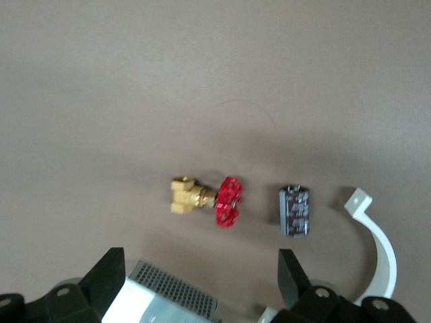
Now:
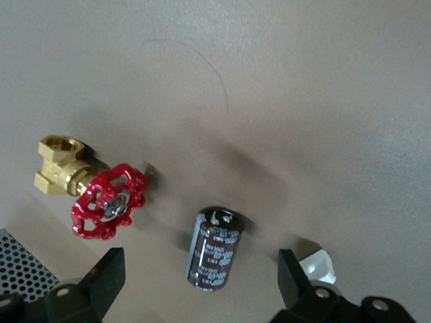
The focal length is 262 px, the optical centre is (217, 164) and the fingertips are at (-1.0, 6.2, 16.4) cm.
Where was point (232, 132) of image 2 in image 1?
[281, 139]
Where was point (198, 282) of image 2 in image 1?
[294, 232]
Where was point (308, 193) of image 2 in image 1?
[336, 158]
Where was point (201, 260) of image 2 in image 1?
[292, 216]
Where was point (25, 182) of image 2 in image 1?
[152, 219]
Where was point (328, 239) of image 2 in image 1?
[358, 181]
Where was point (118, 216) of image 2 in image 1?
[234, 209]
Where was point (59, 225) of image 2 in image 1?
[182, 240]
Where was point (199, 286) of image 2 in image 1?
[296, 235]
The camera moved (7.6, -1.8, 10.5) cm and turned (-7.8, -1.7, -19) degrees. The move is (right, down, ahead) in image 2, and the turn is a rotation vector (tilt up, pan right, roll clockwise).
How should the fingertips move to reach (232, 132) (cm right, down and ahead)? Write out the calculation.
In image 1: (281, 139)
Lens distortion: small
Without the rotation = (281, 139) rotated by (7.8, 1.7, 19) degrees = (301, 127)
Disparity in x = 301 - 232 = 69 px
Pixels from centre = 301 - 217 = 84 px
Depth = (focal length × move right - pixels from centre × move ahead) / disparity = (262 × 7.6 - 84 × 10.5) / 69 = (1991.2 - 882) / 69 = 1109.2 / 69 = 16.1 cm
Right of the camera = (x - centre x) × depth / focal length = (232 - 217) × 16.1 / 262 = 0.9 cm
Down from the camera = (y - centre y) × depth / focal length = (132 - 164) × 16.1 / 262 = -2.0 cm
From the fingertips = (right, down, depth) - fingertips = (0.9, -2.0, 16.1) - (-1.0, 6.2, 16.4) = (1.9, -8.2, -0.3) cm
Between the fingers? no
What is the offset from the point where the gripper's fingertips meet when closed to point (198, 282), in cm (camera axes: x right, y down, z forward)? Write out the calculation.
In image 1: (294, 232)
Lens distortion: small
Without the rotation = (294, 232) rotated by (7.8, 1.7, 19) degrees = (280, 218)
Disparity in x = 280 - 198 = 82 px
Pixels from centre = 280 - 217 = 63 px
Depth = (focal length × move right - pixels from centre × move ahead) / disparity = (262 × 7.6 - 63 × 10.5) / 82 = (1991.2 - 661.5) / 82 = 1329.7 / 82 = 16.2 cm
Right of the camera = (x - centre x) × depth / focal length = (198 - 217) × 16.2 / 262 = -1.2 cm
Down from the camera = (y - centre y) × depth / focal length = (282 - 164) × 16.2 / 262 = 7.3 cm
From the fingertips = (right, down, depth) - fingertips = (-1.2, 7.3, 16.2) - (-1.0, 6.2, 16.4) = (-0.2, 1.1, -0.2) cm
Between the fingers? maybe
